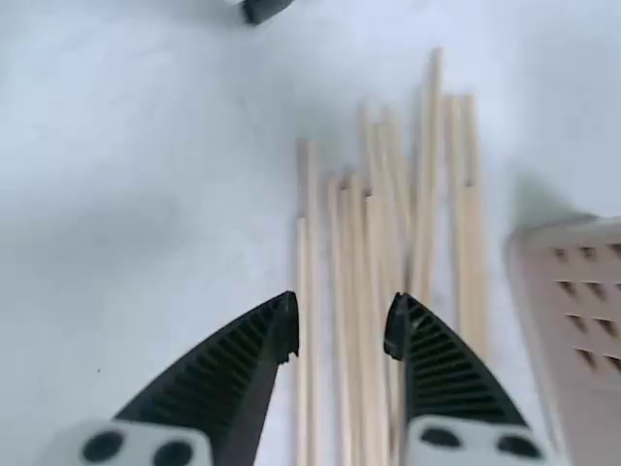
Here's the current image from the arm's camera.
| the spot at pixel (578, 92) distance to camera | 27.9 centimetres |
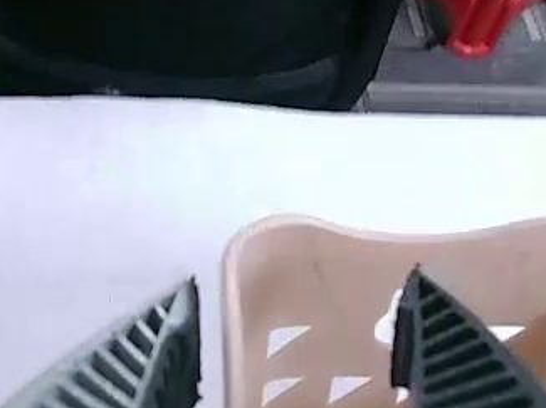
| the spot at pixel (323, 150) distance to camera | 31.6 centimetres |
